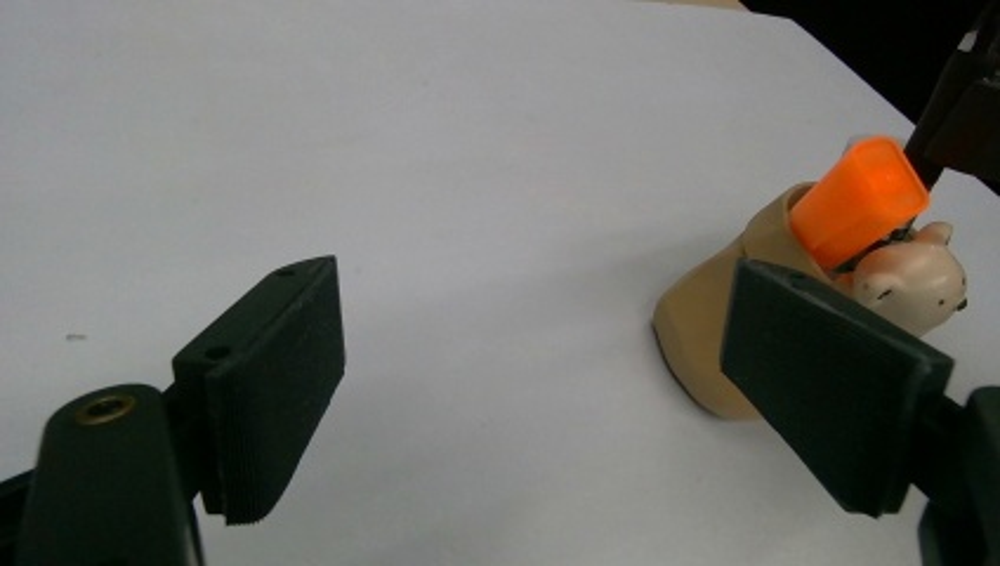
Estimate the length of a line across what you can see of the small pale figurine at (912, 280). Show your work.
Real size ≈ 2.5 cm
Edges: (889, 246), (940, 323)
Size in pixels = √((940 − 889)² + (323 − 246)²) = 92 px
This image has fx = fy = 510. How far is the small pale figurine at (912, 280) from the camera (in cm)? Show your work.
Depth = focal length × real size / size in pixels = 510 × 2.5 / 92 = 13.9 cm
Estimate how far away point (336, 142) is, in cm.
24.5
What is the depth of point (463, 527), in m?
0.16
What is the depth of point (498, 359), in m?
0.20
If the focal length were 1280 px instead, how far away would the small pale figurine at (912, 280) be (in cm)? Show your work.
Depth = focal length × real size / size in pixels = 1280 × 2.5 / 92 = 34.8 cm
